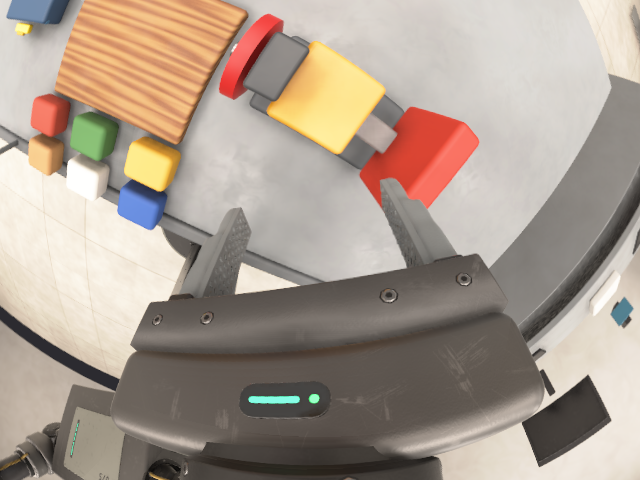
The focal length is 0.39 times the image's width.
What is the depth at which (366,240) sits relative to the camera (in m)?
0.479

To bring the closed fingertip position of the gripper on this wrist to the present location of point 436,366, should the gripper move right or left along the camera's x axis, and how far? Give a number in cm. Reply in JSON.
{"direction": "right", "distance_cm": 2.8}

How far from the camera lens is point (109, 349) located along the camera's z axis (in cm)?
213.2

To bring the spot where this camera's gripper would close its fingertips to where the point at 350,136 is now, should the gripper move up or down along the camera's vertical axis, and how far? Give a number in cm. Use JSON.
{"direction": "up", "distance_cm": 7.3}

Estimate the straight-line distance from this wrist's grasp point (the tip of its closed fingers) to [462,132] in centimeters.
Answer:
13.9

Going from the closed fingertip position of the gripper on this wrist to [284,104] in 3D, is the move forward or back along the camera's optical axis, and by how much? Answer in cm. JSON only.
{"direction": "forward", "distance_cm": 3.8}

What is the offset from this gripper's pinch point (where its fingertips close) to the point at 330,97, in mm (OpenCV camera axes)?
(14, -101, 38)

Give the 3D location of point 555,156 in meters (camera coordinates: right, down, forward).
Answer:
(0.586, -0.208, 0.402)

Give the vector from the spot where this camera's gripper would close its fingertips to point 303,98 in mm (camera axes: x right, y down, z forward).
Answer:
(-9, -99, 37)

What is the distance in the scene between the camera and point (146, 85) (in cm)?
24.9

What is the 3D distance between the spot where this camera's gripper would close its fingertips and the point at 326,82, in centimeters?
11.6

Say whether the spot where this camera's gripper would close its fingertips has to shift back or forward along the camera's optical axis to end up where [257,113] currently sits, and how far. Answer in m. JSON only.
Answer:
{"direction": "forward", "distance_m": 0.172}

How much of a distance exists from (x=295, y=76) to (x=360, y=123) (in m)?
0.071

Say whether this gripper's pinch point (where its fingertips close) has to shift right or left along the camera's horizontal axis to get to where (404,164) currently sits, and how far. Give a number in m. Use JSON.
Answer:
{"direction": "right", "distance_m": 0.083}

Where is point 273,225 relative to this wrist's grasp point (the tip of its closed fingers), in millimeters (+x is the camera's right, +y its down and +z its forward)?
(-77, -5, 285)

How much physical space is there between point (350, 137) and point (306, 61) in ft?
0.260

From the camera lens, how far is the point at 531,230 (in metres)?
1.354

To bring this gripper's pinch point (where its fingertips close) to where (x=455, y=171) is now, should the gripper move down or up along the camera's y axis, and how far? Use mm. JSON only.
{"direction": "up", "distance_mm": 38}

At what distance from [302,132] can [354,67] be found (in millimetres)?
75

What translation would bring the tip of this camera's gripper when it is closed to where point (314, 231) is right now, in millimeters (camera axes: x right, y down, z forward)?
(-5, 5, 302)
